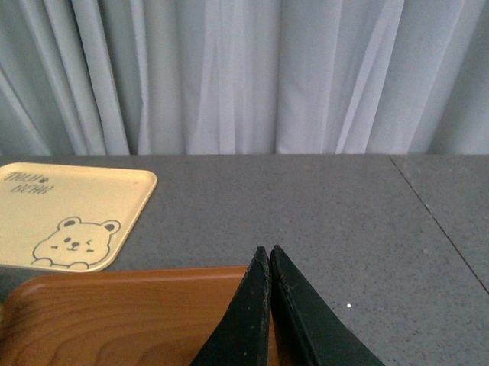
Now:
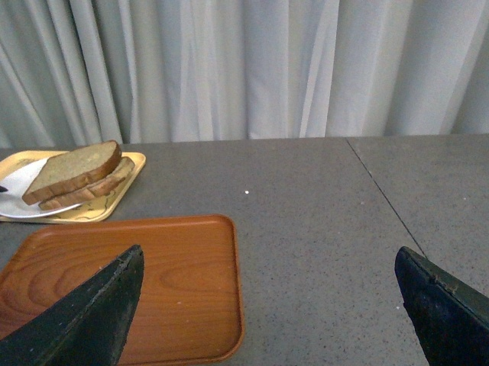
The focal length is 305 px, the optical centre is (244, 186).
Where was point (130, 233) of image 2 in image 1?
[141, 288]
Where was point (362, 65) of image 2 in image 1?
[422, 73]
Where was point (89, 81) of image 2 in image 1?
[90, 82]
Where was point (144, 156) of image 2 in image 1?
[154, 176]
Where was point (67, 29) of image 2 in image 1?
[64, 19]
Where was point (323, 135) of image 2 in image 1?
[363, 151]
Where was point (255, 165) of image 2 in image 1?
[287, 190]
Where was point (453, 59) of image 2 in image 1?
out of view
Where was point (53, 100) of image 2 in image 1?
[49, 103]
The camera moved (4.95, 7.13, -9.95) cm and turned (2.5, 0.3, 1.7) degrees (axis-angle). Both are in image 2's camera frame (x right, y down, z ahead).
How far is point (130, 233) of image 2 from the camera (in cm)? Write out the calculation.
Match in image 1: (141, 288)
Lens distortion: small
Without the rotation = (141, 288) rotated by (-2.5, -0.3, -1.7) degrees = (141, 306)
Disparity in y = 306 − 233 = 73 px
Pixels from centre = 306 − 186 = 120 px
Depth = (focal length × move down − pixels from centre × move ahead) / disparity = (305 × 7.13 − 120 × (-9.95)) / 73 = (2174.65 − (-1194)) / 73 = 3368.65 / 73 = 46.1 cm
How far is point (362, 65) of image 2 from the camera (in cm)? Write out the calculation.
Match in image 1: (422, 73)
Lens distortion: small
Without the rotation = (422, 73) rotated by (-2.5, -0.3, -1.7) degrees = (414, 83)
Disparity in x = 414 − 362 = 52 px
Pixels from centre = 414 − 244 = 170 px
Depth = (focal length × move right − pixels from centre × move ahead) / disparity = (305 × 4.95 − 170 × (-9.95)) / 52 = (1509.75 − (-1691.5)) / 52 = 3201.25 / 52 = 61.6 cm
